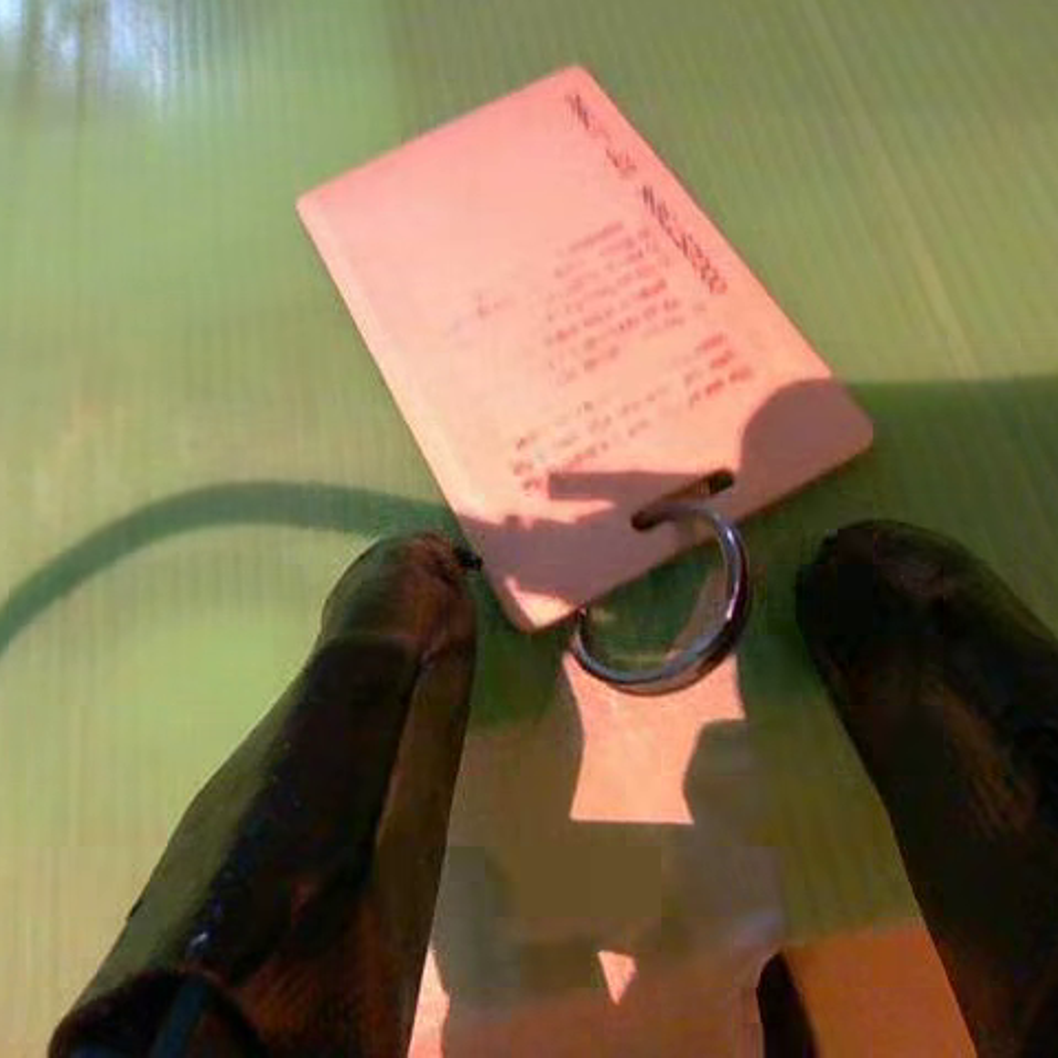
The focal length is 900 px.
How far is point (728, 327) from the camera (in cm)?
11.7
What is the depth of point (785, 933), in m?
0.100
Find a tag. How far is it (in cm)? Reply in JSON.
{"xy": [583, 353], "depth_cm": 11.7}
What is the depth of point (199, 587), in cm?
12.2
